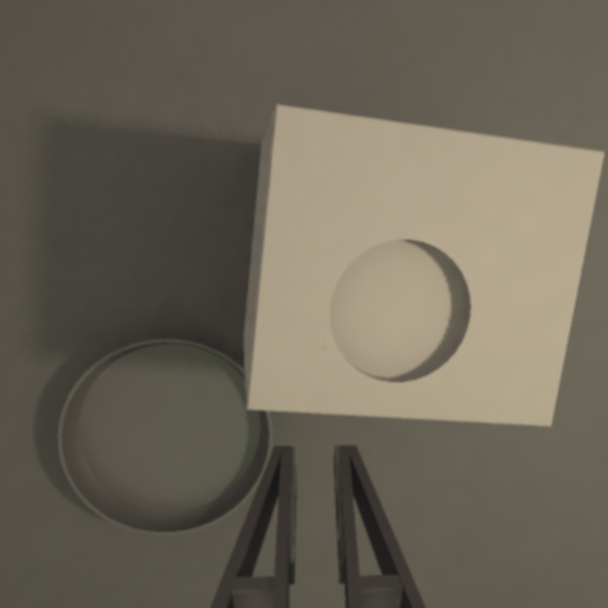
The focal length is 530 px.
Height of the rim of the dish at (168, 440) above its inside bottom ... 10 millimeters
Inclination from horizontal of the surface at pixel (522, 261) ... 0 degrees
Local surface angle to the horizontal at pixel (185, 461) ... 0 degrees
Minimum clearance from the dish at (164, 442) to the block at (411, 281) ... 7 millimeters
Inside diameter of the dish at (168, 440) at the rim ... 78 millimeters
